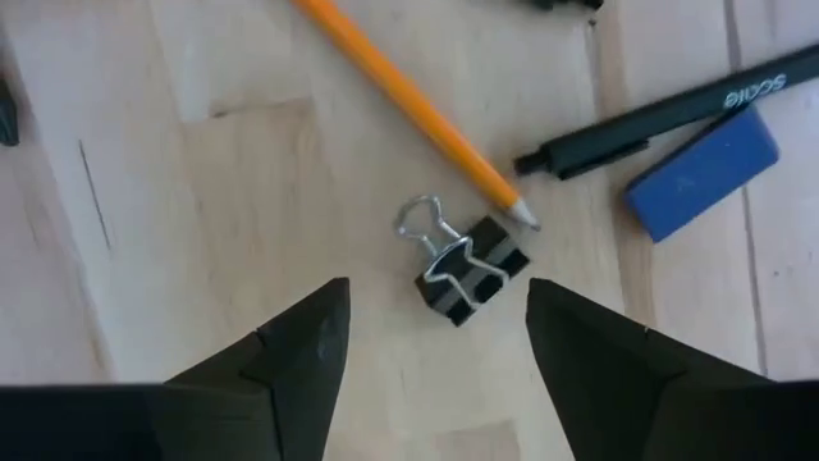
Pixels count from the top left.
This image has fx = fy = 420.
TCP centering move for the black pen at (677, 115)	7.2 centimeters to the right; 4.4 centimeters up
the black pen at (677, 115) approach depth from the jaw tips	3.5 centimeters
wrist-cam vertical offset from the tool axis to the blue eraser at (703, 173)	2.7 centimeters up
jaw tip to the orange pencil at (410, 109) distance	5.9 centimeters
the black binder clip at (467, 272) depth along approach from the jaw tips	2.2 centimeters
left or right from the jaws to the blue eraser at (703, 173)	right
left/right shift for the black binder clip at (467, 272)	0.8 centimeters to the right
TCP advance needed to reach the blue eraser at (703, 173)	3.2 centimeters
